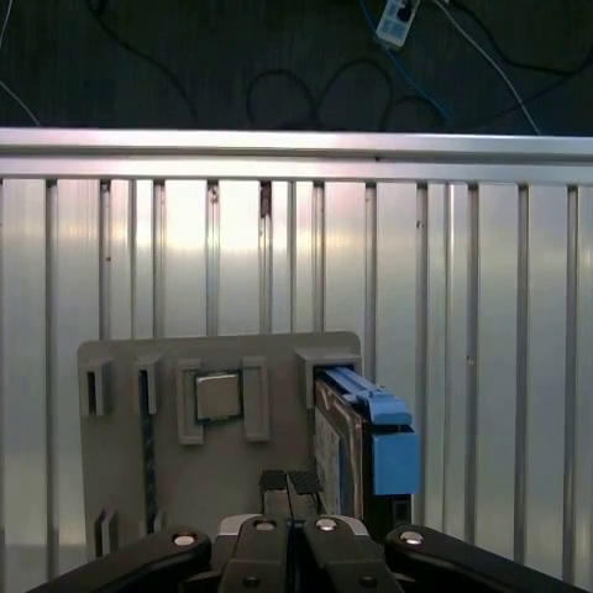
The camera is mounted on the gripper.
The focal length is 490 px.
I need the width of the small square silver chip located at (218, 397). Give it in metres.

The small square silver chip located at (218, 397) has a width of 0.032 metres.

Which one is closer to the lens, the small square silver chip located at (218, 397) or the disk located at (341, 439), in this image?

Between the small square silver chip located at (218, 397) and the disk located at (341, 439), the lens is nearest to the disk.

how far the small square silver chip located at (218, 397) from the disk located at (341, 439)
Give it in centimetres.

The segment joining the small square silver chip located at (218, 397) and the disk located at (341, 439) has a length of 12.2 centimetres.

